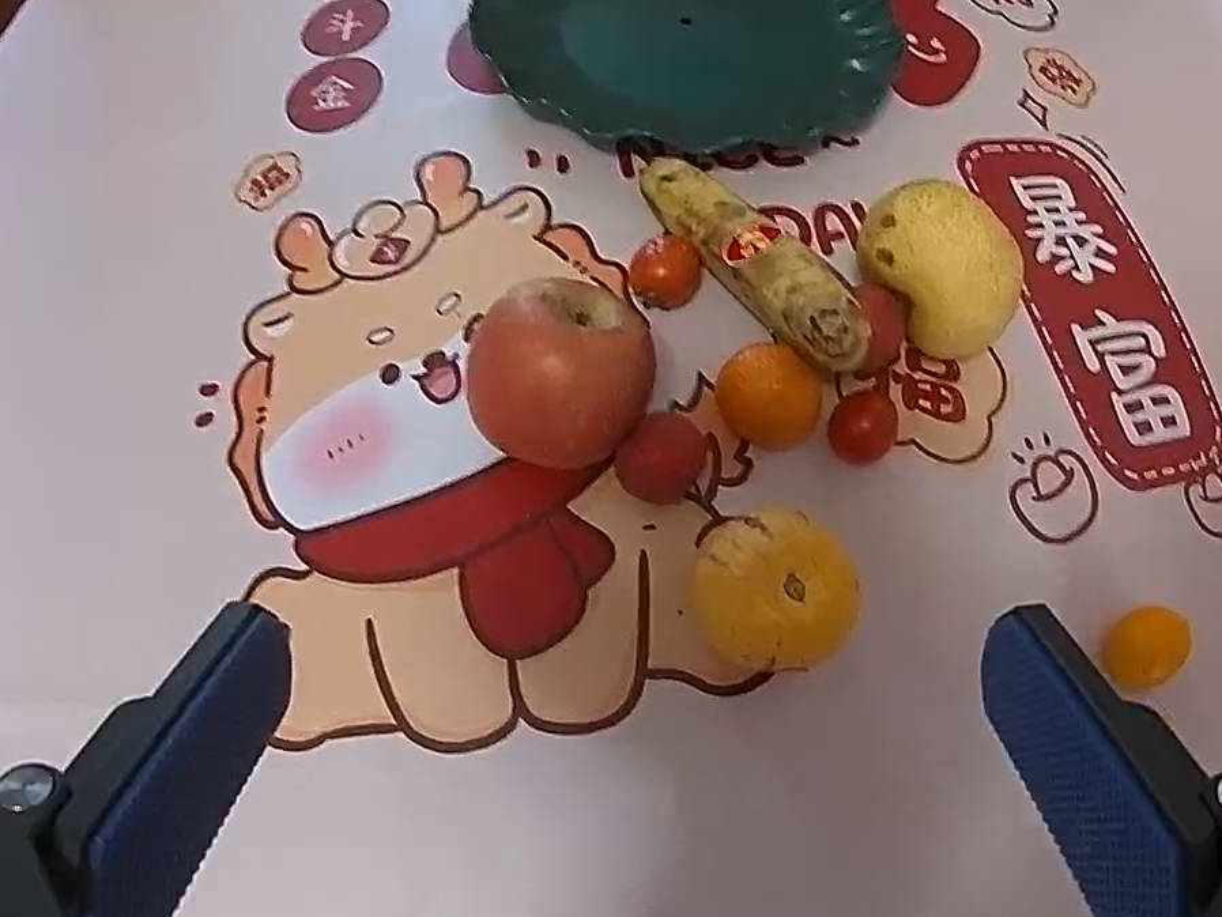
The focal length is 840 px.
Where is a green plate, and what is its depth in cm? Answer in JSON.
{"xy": [686, 27], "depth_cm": 44.2}
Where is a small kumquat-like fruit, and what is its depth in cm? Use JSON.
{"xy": [1147, 646], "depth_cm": 25.4}
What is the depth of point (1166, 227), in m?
0.391
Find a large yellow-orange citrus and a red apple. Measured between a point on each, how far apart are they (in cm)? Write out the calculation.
Large yellow-orange citrus: at (774, 591), depth ≈ 24.2 cm
Red apple: at (561, 373), depth ≈ 27.6 cm
Offset in the image plane ≈ 9.2 cm
Depth offset = 27.6 - 24.2 = 3.4 cm
Straight-line distance = sqrt(offset in the image plane^2 + depth offset^2) = sqrt(9.2^2 + 3.4^2) = 9.8 cm
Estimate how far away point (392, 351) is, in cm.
33.8
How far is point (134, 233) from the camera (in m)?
0.371
